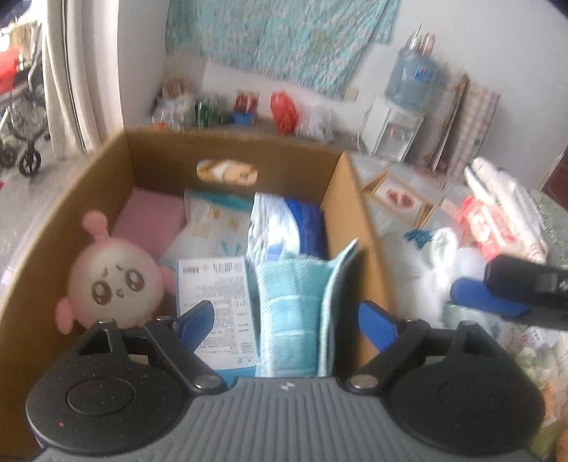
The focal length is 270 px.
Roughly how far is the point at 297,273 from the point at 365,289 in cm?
5.7

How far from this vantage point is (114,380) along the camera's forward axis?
0.053 meters

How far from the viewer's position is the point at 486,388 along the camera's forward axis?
4.7cm

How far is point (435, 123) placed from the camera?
4.939ft

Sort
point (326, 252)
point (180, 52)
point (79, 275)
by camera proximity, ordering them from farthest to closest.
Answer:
point (180, 52) > point (326, 252) > point (79, 275)

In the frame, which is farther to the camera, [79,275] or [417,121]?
[417,121]

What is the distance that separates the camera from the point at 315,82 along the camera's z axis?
1508 millimetres

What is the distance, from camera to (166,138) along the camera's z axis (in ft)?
0.972

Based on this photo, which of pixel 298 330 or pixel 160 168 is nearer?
pixel 298 330

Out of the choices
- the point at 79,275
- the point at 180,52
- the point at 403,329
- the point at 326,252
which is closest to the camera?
the point at 403,329

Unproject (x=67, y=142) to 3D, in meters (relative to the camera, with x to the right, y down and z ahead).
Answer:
(-1.211, -0.555, 1.024)

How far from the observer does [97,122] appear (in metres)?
1.073

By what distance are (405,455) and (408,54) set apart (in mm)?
1764

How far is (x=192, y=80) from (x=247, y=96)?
400mm

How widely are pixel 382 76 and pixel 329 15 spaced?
1.772ft

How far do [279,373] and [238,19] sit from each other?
1.775m

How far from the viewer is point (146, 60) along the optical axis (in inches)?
44.05

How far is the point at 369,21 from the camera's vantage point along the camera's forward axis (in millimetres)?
1164

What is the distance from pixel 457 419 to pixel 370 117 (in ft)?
6.290

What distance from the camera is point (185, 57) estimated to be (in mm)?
1341

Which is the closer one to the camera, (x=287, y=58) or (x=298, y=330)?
(x=298, y=330)

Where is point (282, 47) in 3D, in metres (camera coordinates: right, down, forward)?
(-0.022, -1.212, 1.334)

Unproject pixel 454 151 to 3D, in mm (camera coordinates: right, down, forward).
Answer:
(1241, -673, 1606)
